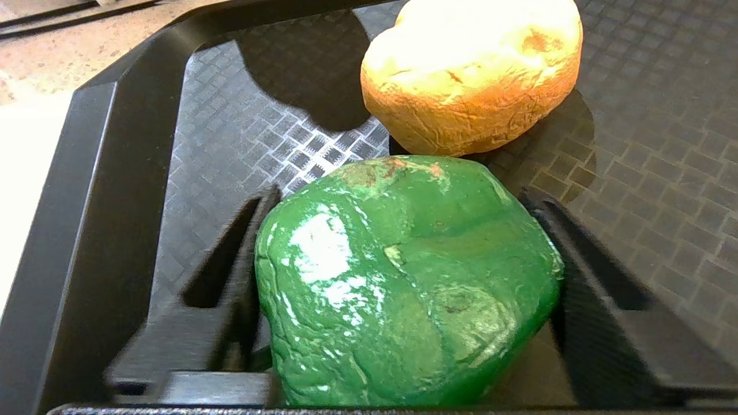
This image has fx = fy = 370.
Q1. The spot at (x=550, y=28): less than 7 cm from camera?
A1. no

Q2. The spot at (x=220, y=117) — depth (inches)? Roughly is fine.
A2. 8 in

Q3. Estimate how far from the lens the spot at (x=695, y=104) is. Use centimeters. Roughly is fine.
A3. 16 cm

